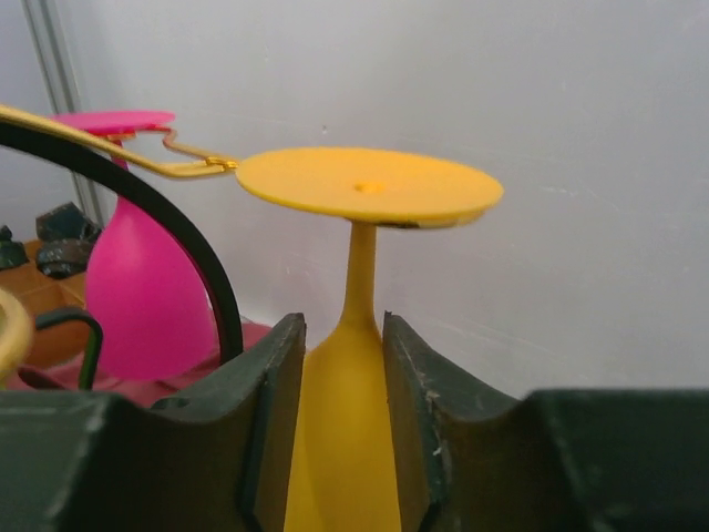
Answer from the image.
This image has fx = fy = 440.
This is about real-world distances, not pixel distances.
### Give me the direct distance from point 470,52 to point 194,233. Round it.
8 inches

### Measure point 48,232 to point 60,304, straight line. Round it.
4 inches

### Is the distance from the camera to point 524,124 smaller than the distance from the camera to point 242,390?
No

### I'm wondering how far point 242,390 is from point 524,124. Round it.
10 inches

